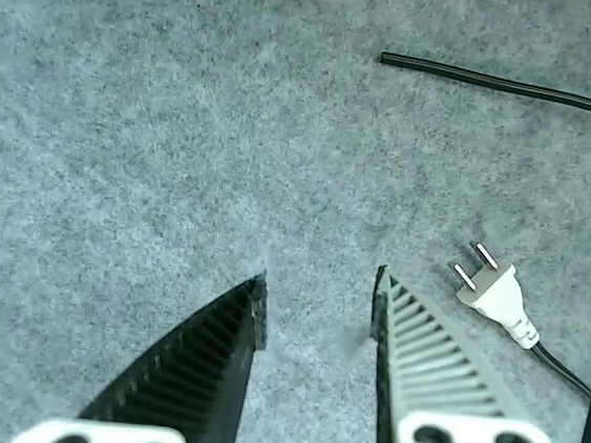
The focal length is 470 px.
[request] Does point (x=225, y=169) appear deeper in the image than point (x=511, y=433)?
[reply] yes
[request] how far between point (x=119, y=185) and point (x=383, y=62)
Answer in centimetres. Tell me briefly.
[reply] 11.2 cm
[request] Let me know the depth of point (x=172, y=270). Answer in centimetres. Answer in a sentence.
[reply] The camera is 18.9 cm from point (x=172, y=270).
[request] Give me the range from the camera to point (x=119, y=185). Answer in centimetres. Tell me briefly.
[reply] Maybe 18.3 cm.
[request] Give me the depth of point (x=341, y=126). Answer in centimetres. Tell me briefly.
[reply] Approximately 18.5 cm.
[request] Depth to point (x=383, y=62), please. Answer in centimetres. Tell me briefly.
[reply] Looks like 18.1 cm.
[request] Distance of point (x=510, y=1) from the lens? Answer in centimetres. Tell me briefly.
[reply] Roughly 18.2 cm.
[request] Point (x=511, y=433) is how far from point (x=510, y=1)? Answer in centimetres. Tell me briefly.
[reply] 16.6 cm
